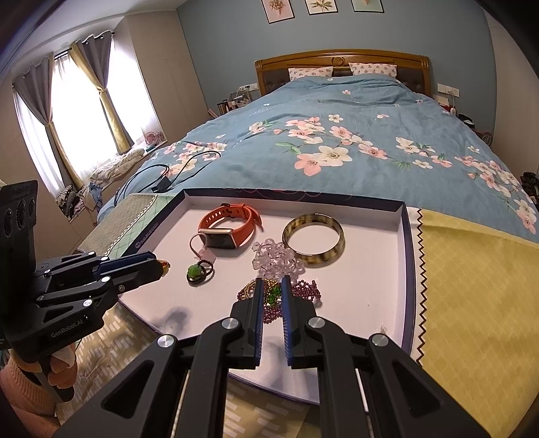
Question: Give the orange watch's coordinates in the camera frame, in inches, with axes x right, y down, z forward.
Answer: [-2.2, 0.2, 8.4]

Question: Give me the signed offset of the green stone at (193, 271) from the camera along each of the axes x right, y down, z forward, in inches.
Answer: [-3.1, 1.5, 7.8]

